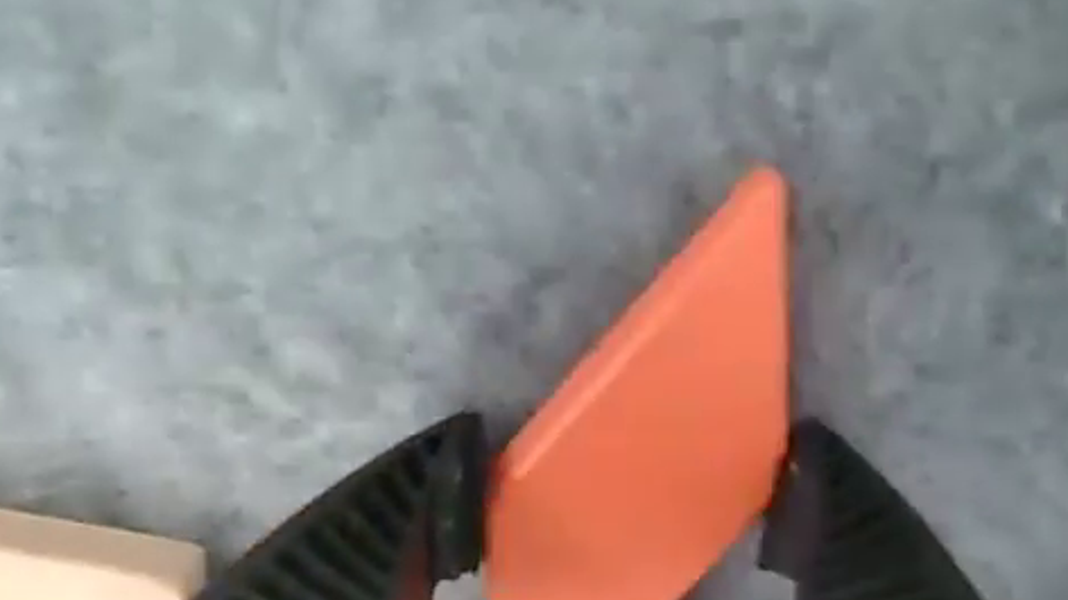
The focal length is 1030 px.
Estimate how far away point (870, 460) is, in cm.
12.4
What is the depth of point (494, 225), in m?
0.119
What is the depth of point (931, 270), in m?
0.119
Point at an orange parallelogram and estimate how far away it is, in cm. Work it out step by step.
Pixel: (641, 469)
Edge pixels: (553, 396), (725, 550)
Apparent span = sqrt((725 - 553)**2 + (550 - 396)**2) = 231 px
Physical span ~ 2.6 cm
Depth = focal length * physical span / apparent span = 1030 * 2.6 / 231 = 11.6 cm
